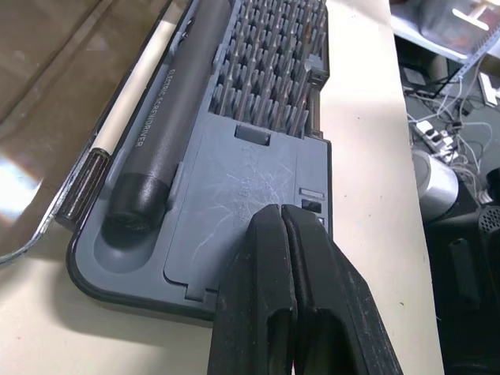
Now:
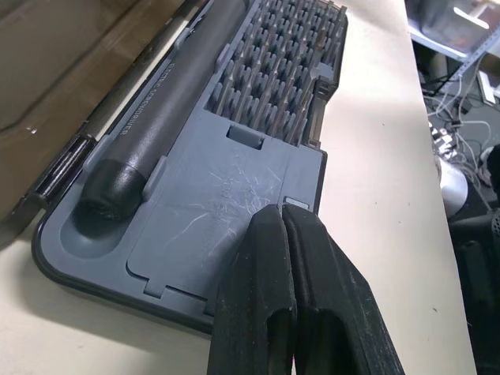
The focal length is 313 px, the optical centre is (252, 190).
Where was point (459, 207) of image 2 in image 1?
[449, 205]
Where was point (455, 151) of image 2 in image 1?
[456, 152]
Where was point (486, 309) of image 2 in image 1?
[472, 308]
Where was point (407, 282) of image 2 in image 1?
[374, 276]
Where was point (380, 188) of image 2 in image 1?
[352, 182]
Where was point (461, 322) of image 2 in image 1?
[431, 317]
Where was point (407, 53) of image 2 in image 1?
[389, 49]
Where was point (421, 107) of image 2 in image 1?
[401, 102]
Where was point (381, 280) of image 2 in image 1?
hidden
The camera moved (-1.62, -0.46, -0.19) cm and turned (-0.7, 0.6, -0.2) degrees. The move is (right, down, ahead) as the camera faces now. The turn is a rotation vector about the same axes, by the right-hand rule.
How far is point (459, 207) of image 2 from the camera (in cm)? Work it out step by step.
Same point in image 1: (449, 205)
Lens distortion: small
With the camera's turn undone = (449, 205) rotated by (0.7, -0.6, 0.2) degrees = (444, 202)
Shift in x = 444 - 459 = -15 px
Pixels from centre = 444 - 252 = 192 px
Depth = (focal length * move right - pixels from centre * move ahead) / shift = (313 * (-1.62) - 192 * (-0.19)) / (-15) = (-507.06 - (-36.48)) / (-15) = -470.58 / (-15) = 31.4 cm
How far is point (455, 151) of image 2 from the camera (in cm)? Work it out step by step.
Same point in image 1: (456, 152)
Lens distortion: small
With the camera's turn undone = (456, 152) rotated by (0.7, -0.6, 0.2) degrees = (452, 149)
Shift in x = 452 - 455 = -3 px, too small to triangulate
Depth ≈ 137.4 cm
